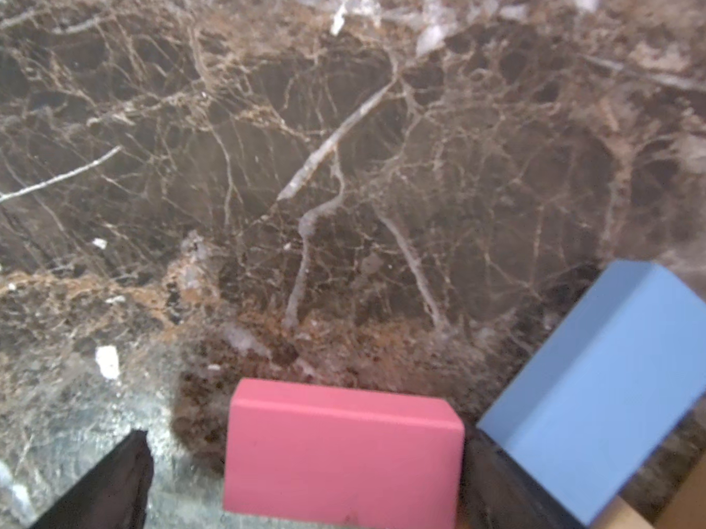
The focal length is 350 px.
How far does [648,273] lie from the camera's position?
3.95 inches

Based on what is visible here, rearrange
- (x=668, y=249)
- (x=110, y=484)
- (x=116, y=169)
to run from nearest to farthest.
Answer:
(x=110, y=484) → (x=116, y=169) → (x=668, y=249)

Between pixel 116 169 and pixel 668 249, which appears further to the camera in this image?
pixel 668 249

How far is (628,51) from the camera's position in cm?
10.8

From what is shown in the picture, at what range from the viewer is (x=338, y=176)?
102mm

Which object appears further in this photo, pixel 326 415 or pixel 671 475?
pixel 671 475

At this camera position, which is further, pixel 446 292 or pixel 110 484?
pixel 446 292

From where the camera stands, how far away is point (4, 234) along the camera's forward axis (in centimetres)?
9.2

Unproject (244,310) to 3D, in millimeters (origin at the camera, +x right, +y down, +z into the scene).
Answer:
(-33, 13, 102)

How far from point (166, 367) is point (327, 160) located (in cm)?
7.5

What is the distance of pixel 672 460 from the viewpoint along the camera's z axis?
12.2cm

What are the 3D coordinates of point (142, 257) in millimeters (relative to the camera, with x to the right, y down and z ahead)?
(-63, -2, 97)

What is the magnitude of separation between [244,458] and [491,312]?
0.256 ft

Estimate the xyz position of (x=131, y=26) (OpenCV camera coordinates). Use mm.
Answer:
(-64, -65, 92)

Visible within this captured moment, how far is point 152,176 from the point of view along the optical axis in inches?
3.76

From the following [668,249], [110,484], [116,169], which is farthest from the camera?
[668,249]

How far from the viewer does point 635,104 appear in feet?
0.36

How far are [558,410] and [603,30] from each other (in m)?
0.10

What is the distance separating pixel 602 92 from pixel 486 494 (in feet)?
0.35

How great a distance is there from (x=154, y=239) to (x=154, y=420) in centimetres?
5.1

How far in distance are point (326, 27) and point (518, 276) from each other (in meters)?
0.09

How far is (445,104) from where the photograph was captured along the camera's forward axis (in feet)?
0.34

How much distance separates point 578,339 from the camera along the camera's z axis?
0.10m
